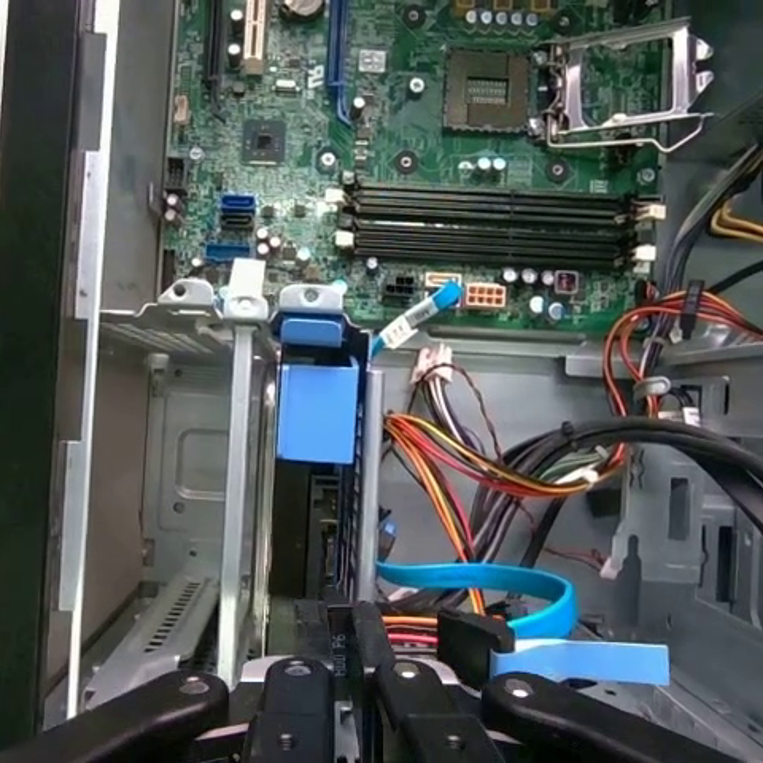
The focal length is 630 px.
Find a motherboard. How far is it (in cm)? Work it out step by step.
Pixel: (361, 147)
Edges: (168, 158), (659, 167)
Span in the image = √((659 − 168)² + (167 − 158)²) = 491 px
Physical span ≈ 24.3 cm
Distance from the camera = focal length × physical span / span in the image = 630 × 24.3 / 491 = 31.2 cm
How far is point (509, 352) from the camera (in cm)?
31.8
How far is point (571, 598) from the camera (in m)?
0.15
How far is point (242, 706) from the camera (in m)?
0.11
